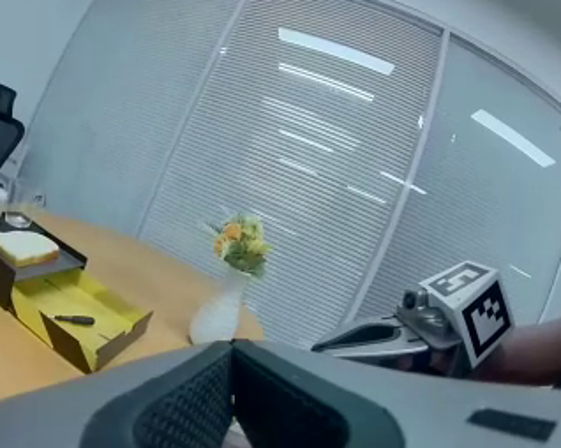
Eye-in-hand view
How far from the camera would you say the distant box at (97, 311) is? Tell me briefly.
Answer: About 46 centimeters from the camera.
Pixel (392, 136) is how far from the camera? Answer in a sentence.
Answer: That's 120 centimeters.
Tell me how far into the scene pixel (364, 210) sits, measured from the camera. Tell me briefly.
Answer: Roughly 120 centimeters from the viewpoint.
